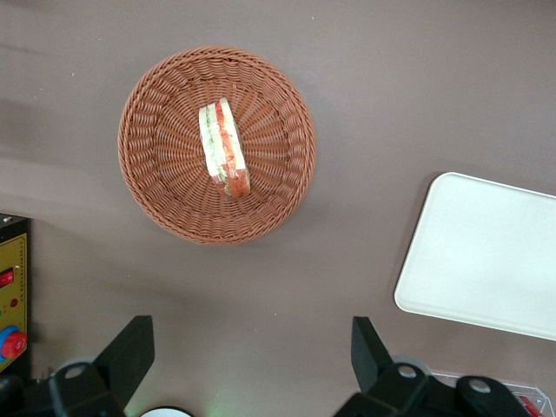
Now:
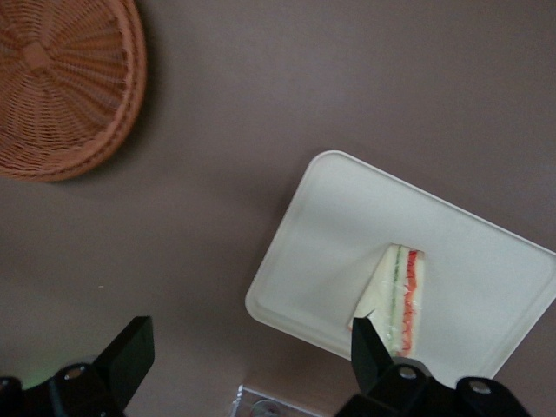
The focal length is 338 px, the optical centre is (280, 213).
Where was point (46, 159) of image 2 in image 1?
[238, 225]
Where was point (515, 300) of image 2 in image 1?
out of view
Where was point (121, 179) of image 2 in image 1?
[288, 227]
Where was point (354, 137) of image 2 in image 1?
[460, 160]
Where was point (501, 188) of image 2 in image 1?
out of view
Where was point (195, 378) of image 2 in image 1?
hidden
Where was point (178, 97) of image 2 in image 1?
[327, 158]
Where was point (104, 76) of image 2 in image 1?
[273, 155]
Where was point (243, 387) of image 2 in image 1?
hidden
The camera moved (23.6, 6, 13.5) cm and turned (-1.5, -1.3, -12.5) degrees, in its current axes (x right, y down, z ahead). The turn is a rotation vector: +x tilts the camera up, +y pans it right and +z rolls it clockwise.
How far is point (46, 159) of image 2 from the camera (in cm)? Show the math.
In image 1: (238, 225)
Lens distortion: small
Corrected for the turn = (238, 225) rotated by (1.5, 1.3, 12.5) degrees = (245, 208)
Parallax in x = 245 - 46 = 199 px
Pixels from centre = 245 - 280 = -35 px
Depth = (focal length * move right - pixels from centre * move ahead) / parallax = (338 * 23.6 - (-35) * 13.5) / 199 = (7976.8 - (-472.5)) / 199 = 8449.3 / 199 = 42.5 cm
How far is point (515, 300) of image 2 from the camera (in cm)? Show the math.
In image 1: out of view, so can't triangulate
Depth by eye ~ 46.0 cm
